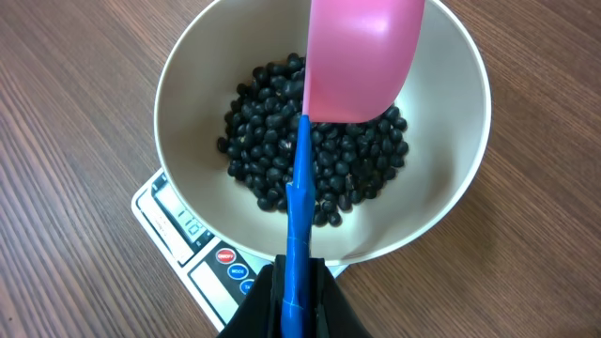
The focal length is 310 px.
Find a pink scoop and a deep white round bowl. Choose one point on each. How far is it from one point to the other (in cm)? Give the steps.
Pink scoop: at (363, 31), depth ≈ 10.4 cm
Deep white round bowl: at (245, 33), depth ≈ 19.6 cm
Gap across the image ≈ 6.9 cm
Depth gap = 19.6 - 10.4 = 9.2 cm
Straight-line distance = sqrt(gap across the image^2 + depth gap^2) = sqrt(6.9^2 + 9.2^2) = 11.5 cm
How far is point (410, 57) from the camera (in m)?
0.11
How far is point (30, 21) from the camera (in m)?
0.33
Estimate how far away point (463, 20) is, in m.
0.27
